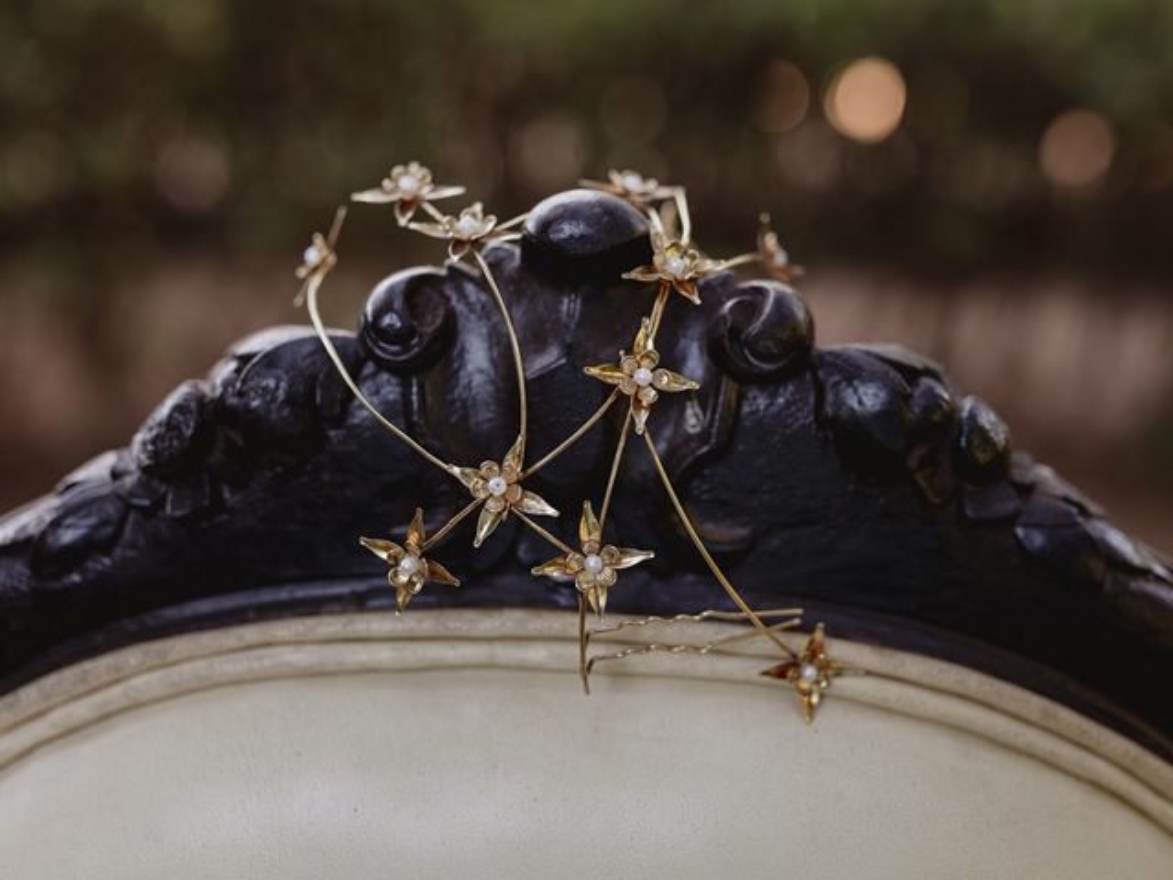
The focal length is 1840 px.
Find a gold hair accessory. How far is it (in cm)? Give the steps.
Location: (627, 382)
Edge pixels: (413, 162), (809, 717)
Size in the image = sqrt((809 - 413)**2 + (717 - 162)**2) = 682 px
True size ~ 18.3 cm
Distance from the camera = focal length * true size / size in the image = 1840 * 18.3 / 682 = 49.4 cm
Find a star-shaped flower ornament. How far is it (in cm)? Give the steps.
Location: (592, 563)
Edge pixels: (539, 576), (649, 550)
Size in the image = sqrt((649 - 539)**2 + (576 - 550)**2) = 113 px
True size ~ 3.0 cm
Distance from the camera = focal length * true size / size in the image = 1840 * 3.0 / 113 = 48.8 cm
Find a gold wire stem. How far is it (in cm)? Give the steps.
Location: (706, 550)
Edge pixels: (644, 431), (792, 659)
Size in the image = sqrt((792 - 644)**2 + (659 - 431)**2) = 272 px
True size ~ 7.2 cm
Distance from the camera = focal length * true size / size in the image = 1840 * 7.2 / 272 = 48.7 cm
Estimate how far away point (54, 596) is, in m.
0.525
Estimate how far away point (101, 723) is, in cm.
52.9
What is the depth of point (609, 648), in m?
0.508
